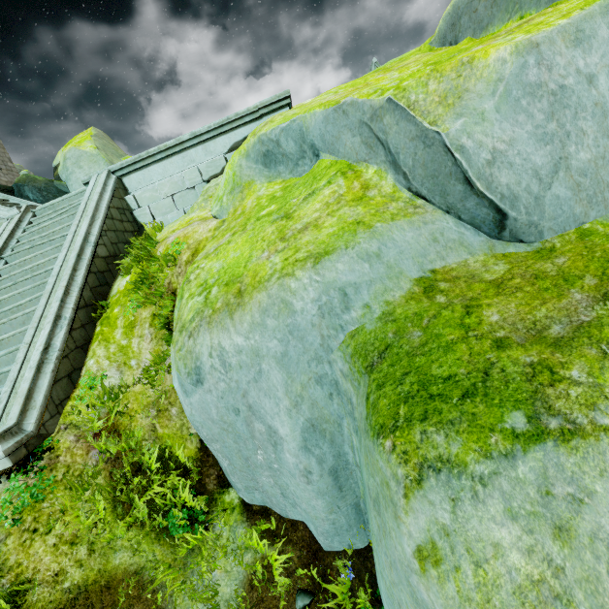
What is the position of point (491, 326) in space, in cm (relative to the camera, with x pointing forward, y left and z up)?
(232, -140, -16)

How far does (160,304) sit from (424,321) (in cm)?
467

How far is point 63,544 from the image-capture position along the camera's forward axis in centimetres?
352

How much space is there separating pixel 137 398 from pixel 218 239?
2801 millimetres

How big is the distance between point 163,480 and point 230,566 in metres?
1.29

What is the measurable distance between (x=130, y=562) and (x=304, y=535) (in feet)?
6.50

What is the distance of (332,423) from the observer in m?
3.09

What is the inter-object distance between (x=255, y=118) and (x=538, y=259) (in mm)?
8002

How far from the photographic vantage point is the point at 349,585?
3.25m

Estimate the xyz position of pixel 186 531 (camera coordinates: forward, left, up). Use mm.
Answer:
(3797, 1433, -2765)

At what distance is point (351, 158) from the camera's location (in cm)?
417

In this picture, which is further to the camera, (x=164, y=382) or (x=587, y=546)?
(x=164, y=382)

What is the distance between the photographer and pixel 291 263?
10.4 ft

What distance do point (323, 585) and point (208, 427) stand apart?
1.92 metres

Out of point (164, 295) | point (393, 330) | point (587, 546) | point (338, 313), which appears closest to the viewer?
point (587, 546)

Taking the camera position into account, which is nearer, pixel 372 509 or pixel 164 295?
pixel 372 509

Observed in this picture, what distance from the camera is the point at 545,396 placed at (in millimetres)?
1894

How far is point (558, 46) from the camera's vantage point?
2.57 meters

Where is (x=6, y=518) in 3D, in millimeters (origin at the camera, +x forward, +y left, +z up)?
(3540, 3383, -2424)

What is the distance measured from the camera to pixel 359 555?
3.34 metres

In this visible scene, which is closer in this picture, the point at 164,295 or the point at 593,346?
the point at 593,346

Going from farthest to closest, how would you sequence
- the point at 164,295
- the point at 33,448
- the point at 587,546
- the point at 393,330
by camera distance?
the point at 164,295 > the point at 33,448 > the point at 393,330 > the point at 587,546

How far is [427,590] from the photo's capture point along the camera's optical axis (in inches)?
68.1
